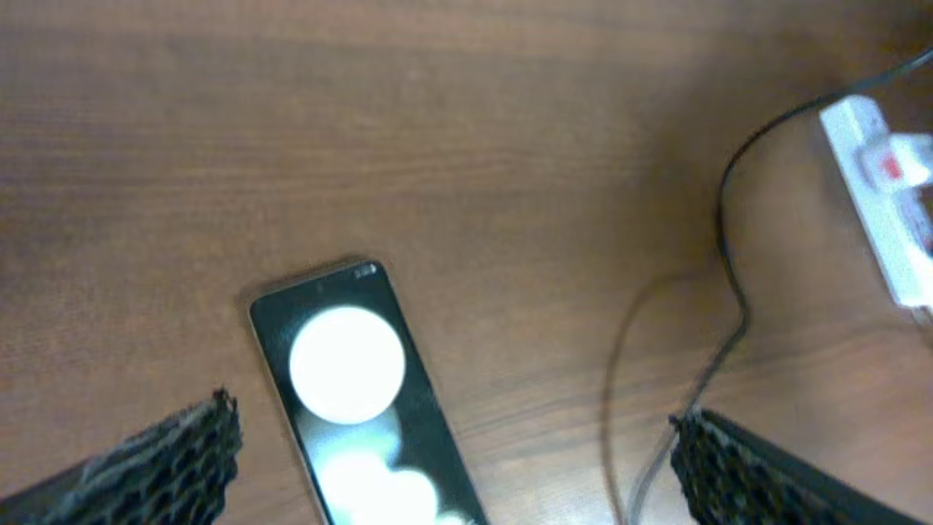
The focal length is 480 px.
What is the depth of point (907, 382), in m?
0.407
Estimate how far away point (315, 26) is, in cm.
29.1
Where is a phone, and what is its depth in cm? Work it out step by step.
Pixel: (387, 471)
Edge pixels: (297, 441), (430, 386)
Size in the image = √((430 - 297)² + (441 - 386)²) = 144 px
Physical size ≈ 6.8 cm
Depth = focal length × physical size / size in the image = 480 × 6.8 / 144 = 22.7 cm
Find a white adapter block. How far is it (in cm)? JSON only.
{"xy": [853, 118], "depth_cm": 45.5}
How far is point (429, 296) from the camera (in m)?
0.268
